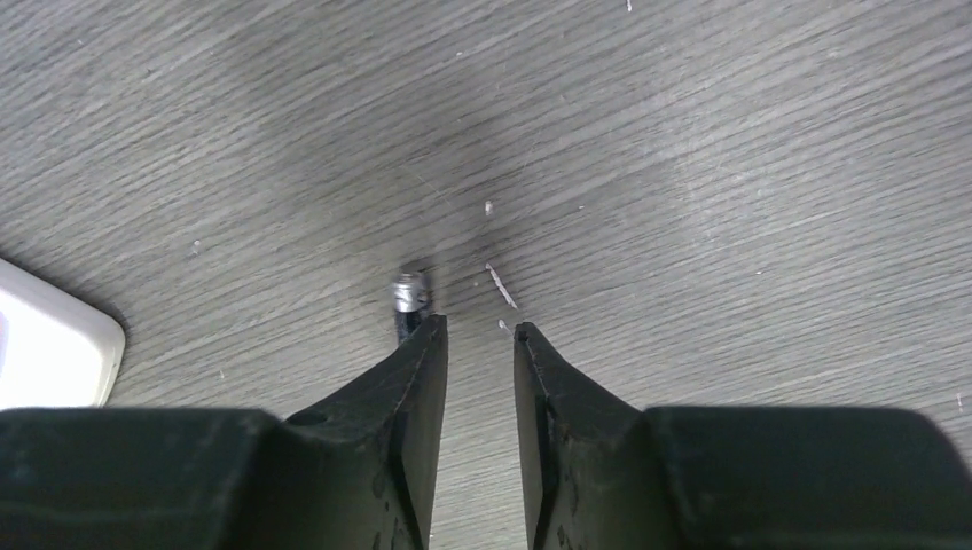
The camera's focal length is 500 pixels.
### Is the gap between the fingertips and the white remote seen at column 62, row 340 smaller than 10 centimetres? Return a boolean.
false

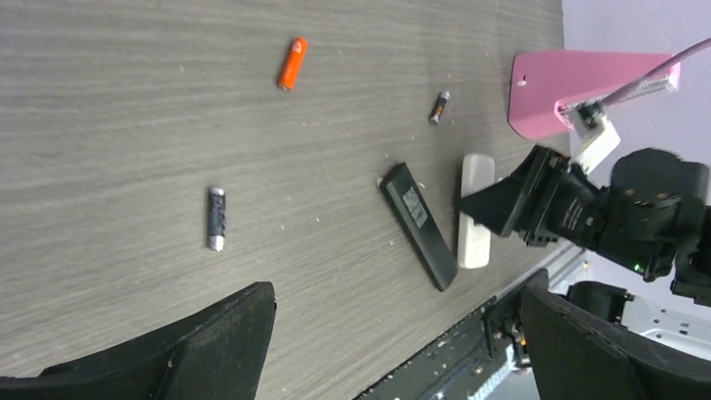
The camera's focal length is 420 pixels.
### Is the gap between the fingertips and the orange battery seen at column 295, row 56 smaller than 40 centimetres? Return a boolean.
true

